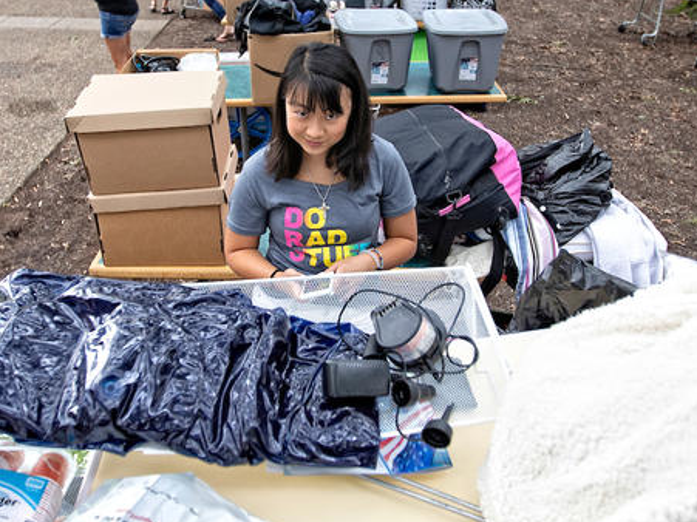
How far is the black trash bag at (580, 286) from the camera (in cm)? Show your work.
Edge pixels: (507, 330), (631, 283)
Real size ≈ 41.6 cm
Size in the image = √((631 - 507)² + (330 - 283)²) = 133 px
Focal length ≈ 620 px
Distance from the camera = focal length × real size / size in the image = 620 × 41.6 / 133 = 193.9 cm
